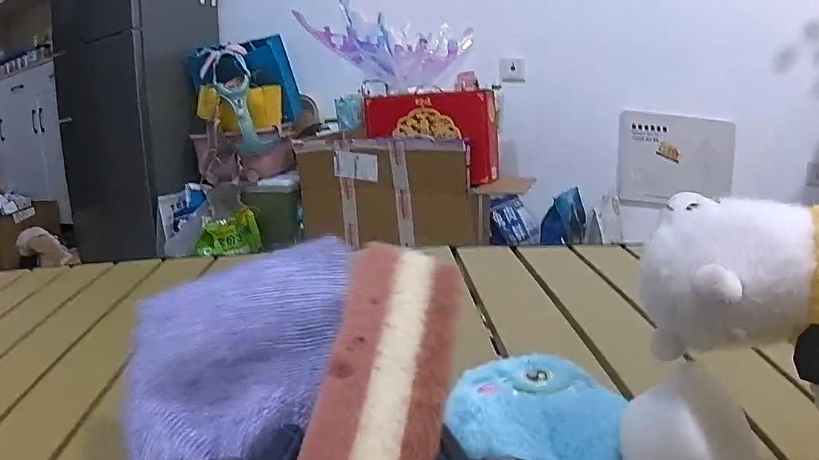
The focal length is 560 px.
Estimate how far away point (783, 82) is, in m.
1.461
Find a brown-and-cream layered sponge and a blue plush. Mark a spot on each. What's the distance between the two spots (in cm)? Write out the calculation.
Brown-and-cream layered sponge: at (380, 392), depth ≈ 12.8 cm
Blue plush: at (533, 422), depth ≈ 19.9 cm
Offset across the image ≈ 6.4 cm
Depth offset = 19.9 − 12.8 = 7.1 cm
Total distance = √(offset across the image² + depth offset²) = √(6.4² + 7.1²) = 9.6 cm
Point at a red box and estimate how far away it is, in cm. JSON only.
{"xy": [432, 132], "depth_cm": 159.0}
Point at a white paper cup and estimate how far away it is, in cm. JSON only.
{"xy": [689, 444], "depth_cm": 16.0}
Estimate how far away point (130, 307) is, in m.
0.439
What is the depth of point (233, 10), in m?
2.164
